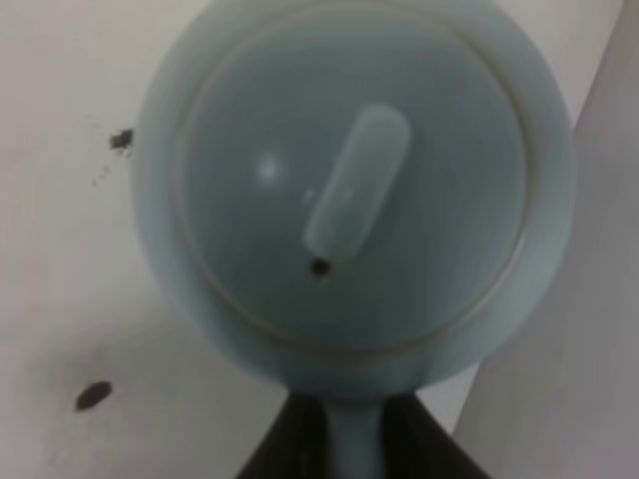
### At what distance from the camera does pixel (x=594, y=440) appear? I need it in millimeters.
301 millimeters

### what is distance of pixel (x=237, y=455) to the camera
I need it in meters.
0.250 meters

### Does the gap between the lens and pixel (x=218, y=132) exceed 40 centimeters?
No

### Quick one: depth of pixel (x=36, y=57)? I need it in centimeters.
15.1 centimeters

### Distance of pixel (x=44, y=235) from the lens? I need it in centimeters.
16.9 centimeters

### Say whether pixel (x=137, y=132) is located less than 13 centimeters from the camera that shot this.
No

